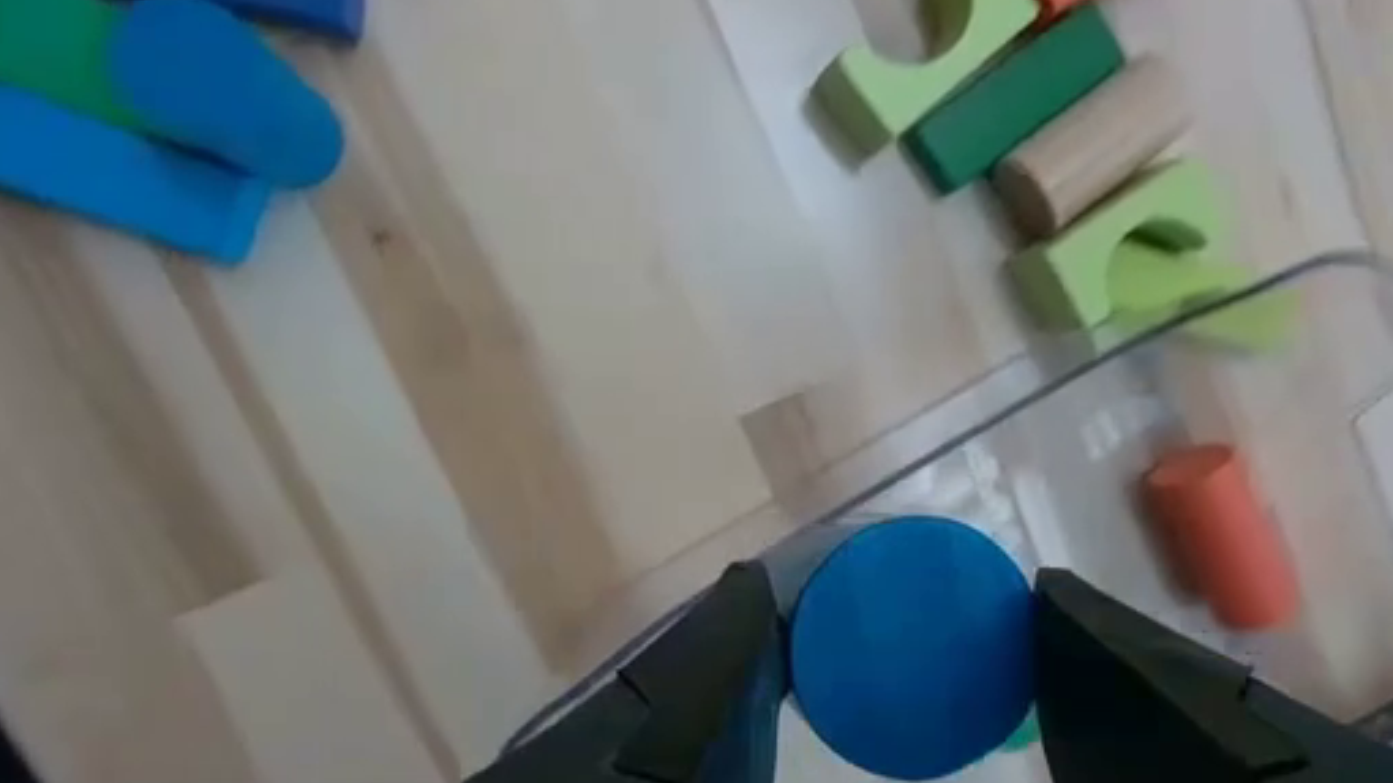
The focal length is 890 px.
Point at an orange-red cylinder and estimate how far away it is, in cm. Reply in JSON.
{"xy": [1211, 516], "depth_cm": 29.7}
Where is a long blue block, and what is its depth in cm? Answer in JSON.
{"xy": [25, 145], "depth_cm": 22.7}
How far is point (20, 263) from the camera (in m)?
0.242
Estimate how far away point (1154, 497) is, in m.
0.325
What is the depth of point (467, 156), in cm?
26.4
